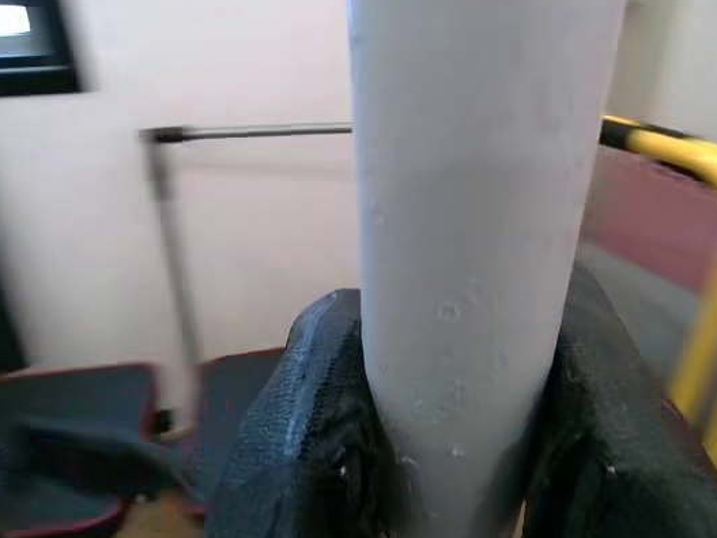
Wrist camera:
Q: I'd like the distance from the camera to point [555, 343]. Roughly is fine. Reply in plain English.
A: Around 7 cm.
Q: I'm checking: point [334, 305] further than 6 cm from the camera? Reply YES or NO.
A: YES
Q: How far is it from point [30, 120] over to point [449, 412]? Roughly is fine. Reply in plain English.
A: Straight line: 103 cm.
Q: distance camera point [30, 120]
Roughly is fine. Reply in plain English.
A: 90 cm.
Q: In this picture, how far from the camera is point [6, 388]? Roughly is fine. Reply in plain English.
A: The camera is 88 cm from point [6, 388].
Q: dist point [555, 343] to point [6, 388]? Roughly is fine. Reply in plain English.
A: 101 cm or so.
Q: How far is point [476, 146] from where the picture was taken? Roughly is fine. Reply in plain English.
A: Roughly 6 cm.
